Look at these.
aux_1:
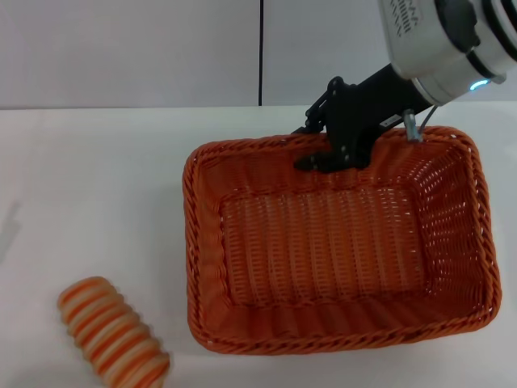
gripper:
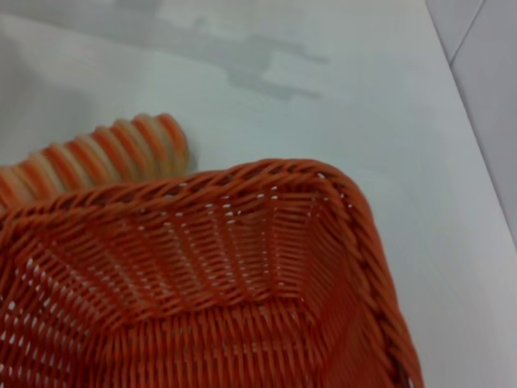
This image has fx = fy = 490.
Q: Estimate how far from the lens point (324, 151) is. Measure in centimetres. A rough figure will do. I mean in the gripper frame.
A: 46 cm
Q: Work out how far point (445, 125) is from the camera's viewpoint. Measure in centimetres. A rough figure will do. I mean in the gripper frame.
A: 52 cm
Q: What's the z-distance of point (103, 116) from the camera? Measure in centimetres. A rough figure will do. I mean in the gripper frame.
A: 43 cm
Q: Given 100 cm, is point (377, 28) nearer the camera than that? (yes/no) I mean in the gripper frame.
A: yes
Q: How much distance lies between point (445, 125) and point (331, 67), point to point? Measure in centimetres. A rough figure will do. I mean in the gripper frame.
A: 13 cm
